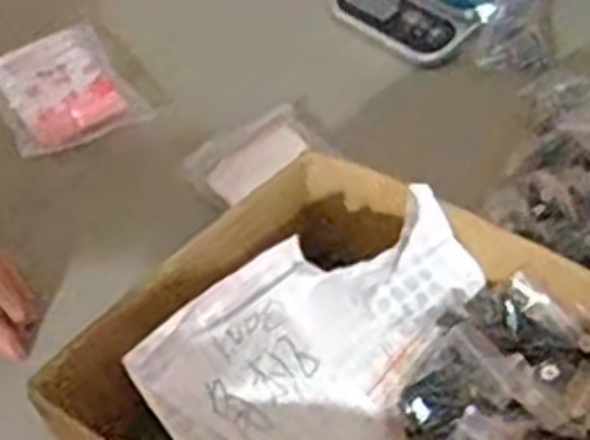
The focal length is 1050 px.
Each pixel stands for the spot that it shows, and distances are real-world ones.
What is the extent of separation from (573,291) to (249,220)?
22.4cm

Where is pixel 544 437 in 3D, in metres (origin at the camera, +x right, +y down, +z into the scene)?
(0.139, 0.121, 0.566)

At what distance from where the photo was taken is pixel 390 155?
1.057 meters

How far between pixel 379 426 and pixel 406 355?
4.7cm

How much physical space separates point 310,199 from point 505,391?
202mm

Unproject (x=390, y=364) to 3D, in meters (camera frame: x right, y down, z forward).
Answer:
(0.059, 0.090, 0.649)

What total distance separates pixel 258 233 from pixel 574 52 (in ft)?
1.398

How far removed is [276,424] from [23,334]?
0.263 metres

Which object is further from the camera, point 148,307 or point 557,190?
point 557,190

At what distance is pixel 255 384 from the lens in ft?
2.099

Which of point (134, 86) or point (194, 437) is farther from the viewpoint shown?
point (134, 86)

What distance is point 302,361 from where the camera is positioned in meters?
0.649

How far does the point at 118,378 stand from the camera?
637 mm

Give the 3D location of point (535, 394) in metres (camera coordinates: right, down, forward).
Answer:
(0.138, 0.100, 0.587)

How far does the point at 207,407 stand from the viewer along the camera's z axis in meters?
0.625

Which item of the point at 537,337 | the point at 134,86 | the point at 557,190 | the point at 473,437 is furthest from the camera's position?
the point at 134,86

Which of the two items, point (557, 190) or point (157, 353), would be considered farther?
point (557, 190)

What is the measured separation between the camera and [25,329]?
2.676ft

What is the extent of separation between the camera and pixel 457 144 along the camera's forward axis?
40.53 inches

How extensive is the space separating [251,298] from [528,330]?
0.574 feet

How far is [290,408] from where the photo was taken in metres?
0.639

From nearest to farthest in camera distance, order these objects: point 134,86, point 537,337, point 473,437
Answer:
1. point 473,437
2. point 537,337
3. point 134,86

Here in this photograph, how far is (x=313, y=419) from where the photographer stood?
637 millimetres
